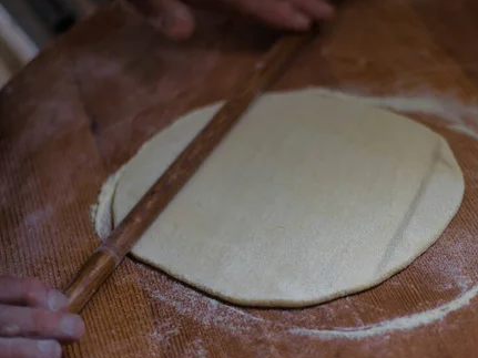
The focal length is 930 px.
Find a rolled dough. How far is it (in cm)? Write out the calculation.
Position in the image: (297, 201)
Endpoints: (98, 217), (460, 181)
Apparent size = √((460 − 98)² + (217 − 181)²) = 364 px
Real size ≈ 25.5 cm
Distance from the camera = focal length × real size / apparent size = 930 × 25.5 / 364 = 65.2 cm
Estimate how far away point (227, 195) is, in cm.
66.0
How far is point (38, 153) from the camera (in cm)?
71.4
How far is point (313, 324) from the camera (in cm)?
59.9
